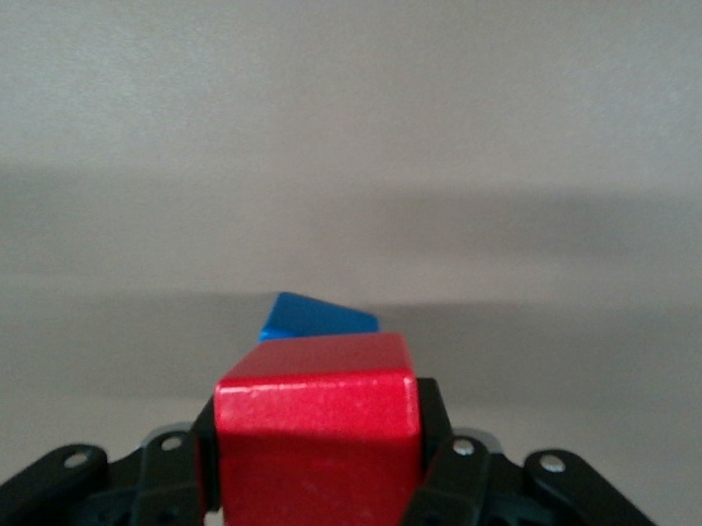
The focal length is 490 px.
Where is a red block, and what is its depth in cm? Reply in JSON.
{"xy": [318, 413], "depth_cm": 12.1}
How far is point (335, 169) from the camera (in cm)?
22.5
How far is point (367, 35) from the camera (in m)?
0.216
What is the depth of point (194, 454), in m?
0.110
